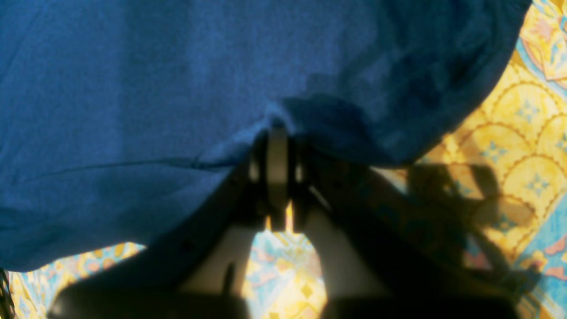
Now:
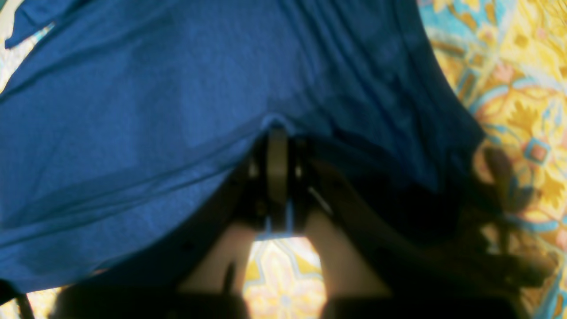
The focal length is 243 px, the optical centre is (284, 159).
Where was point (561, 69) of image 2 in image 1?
out of view
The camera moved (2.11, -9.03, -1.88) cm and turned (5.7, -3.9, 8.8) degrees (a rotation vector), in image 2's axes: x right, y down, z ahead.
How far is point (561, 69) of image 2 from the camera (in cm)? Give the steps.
Same point in image 1: out of view, so can't triangulate
Depth ≈ 13.8 cm
